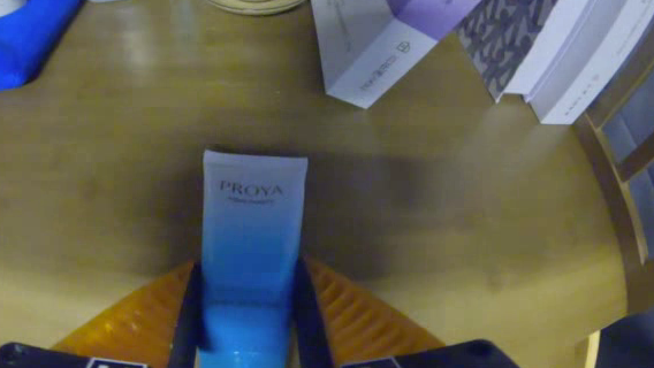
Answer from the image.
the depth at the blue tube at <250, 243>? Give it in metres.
0.126
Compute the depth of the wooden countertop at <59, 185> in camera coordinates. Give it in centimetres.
14.8
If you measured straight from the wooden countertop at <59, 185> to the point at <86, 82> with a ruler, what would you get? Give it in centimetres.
8.4
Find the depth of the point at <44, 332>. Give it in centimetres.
11.2
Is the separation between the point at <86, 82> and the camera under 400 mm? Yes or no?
yes
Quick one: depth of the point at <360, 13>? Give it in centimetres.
16.3
